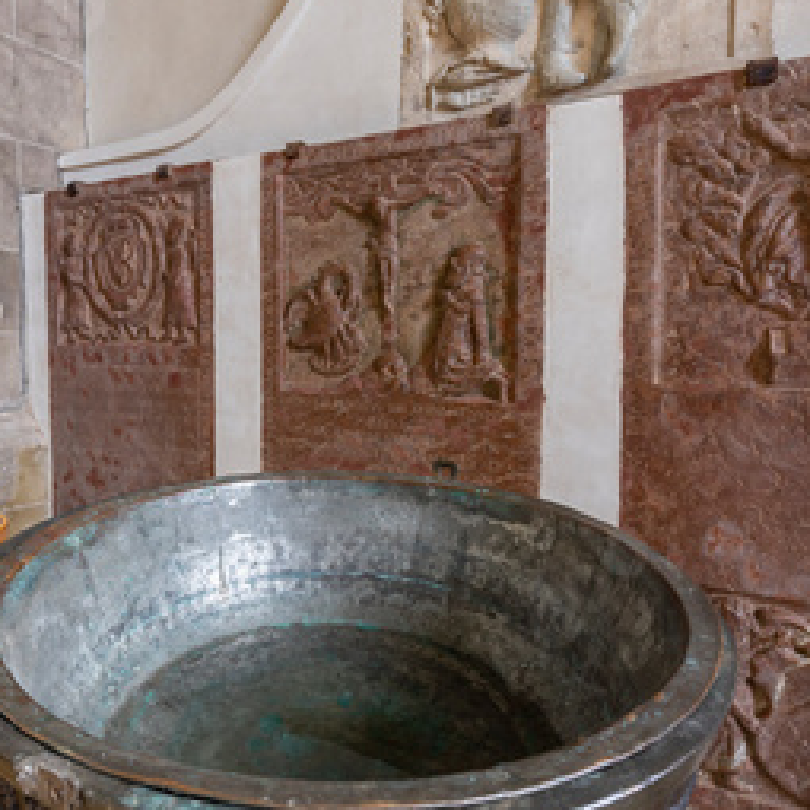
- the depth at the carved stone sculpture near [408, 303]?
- 2.24 m.
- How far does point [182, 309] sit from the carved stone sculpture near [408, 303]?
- 0.81 m.
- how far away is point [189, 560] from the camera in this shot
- 1.42 m.
